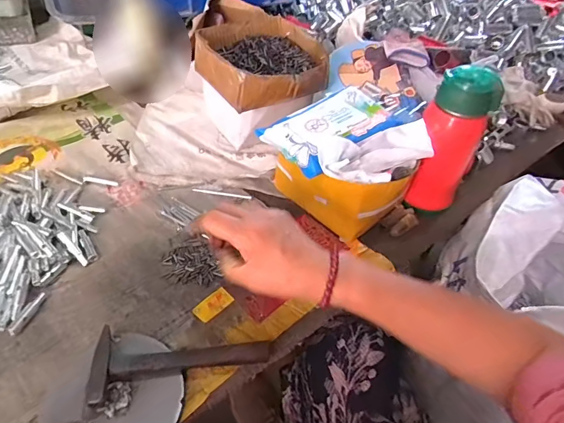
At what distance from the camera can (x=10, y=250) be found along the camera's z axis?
0.471 metres

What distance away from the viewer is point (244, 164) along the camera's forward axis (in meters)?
0.651

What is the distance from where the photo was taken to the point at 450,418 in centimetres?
75.9

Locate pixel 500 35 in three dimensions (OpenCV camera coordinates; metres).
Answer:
(0.460, -0.373, 0.869)

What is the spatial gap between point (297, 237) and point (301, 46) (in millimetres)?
393

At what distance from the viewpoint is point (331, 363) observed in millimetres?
547

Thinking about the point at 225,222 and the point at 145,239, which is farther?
the point at 145,239

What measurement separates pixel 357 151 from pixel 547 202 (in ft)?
1.033

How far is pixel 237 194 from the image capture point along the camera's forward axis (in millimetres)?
607

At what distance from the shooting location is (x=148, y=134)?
0.669 meters

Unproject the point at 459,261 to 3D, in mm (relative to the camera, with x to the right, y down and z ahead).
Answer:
(295, 83, 689)

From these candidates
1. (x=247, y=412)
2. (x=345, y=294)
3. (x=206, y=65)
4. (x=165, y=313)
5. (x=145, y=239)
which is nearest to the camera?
(x=345, y=294)

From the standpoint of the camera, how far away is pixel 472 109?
0.499 metres

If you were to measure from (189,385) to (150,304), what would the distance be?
0.107m

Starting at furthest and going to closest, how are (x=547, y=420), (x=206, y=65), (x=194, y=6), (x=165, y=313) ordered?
(x=194, y=6)
(x=206, y=65)
(x=165, y=313)
(x=547, y=420)

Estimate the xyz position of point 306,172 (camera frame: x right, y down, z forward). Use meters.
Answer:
(0.029, -0.047, 0.489)

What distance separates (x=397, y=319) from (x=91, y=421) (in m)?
0.300

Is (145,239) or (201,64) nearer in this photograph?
(145,239)

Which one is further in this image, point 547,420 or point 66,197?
point 66,197

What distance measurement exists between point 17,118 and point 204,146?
0.302 m

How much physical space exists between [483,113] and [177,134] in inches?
18.04

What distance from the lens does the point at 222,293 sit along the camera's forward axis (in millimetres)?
487

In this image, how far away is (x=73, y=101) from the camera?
2.314 feet
